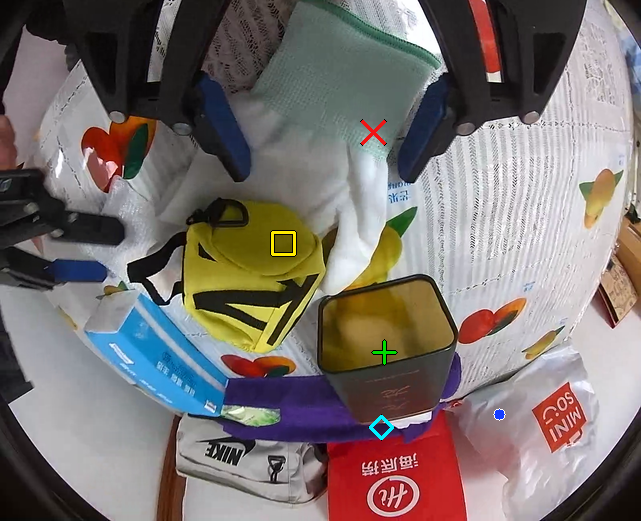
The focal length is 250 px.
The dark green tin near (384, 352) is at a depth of 4.8 inches.
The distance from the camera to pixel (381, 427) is 12.6 inches.
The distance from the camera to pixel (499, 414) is 9.0 inches.
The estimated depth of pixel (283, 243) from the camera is 4.3 inches.
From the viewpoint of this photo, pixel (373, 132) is 4.0 inches away.
